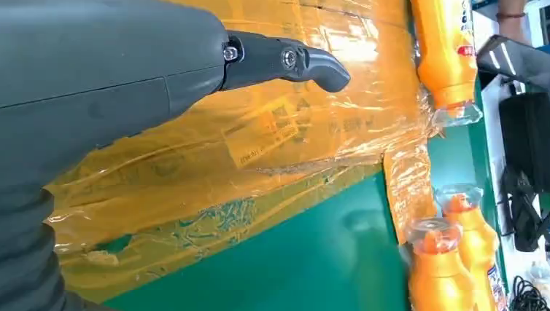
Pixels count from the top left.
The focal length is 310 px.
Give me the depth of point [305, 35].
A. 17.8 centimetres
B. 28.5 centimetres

B

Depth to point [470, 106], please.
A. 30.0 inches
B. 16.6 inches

B

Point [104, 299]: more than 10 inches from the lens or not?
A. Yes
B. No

B

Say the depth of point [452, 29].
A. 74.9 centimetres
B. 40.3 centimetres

B

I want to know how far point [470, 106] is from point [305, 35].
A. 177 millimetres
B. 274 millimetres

B

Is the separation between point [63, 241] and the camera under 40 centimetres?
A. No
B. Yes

B

